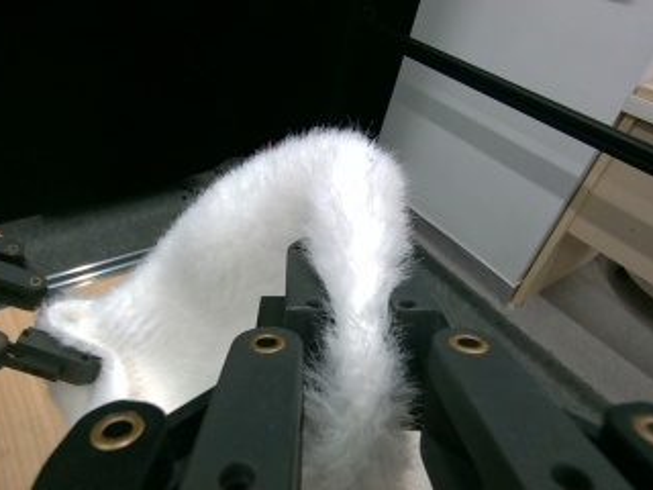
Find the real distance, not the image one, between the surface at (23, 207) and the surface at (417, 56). Around 1.24 m, point to point.
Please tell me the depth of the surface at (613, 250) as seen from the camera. Estimated at 1.22 m.
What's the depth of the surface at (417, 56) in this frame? 1.15 m, roughly.
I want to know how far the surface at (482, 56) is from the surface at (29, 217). The distance is about 1.52 m.
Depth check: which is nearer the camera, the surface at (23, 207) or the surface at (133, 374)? The surface at (133, 374) is closer to the camera.
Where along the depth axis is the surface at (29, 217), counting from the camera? 1.43 m, roughly.
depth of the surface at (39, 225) The depth is 1.41 m.
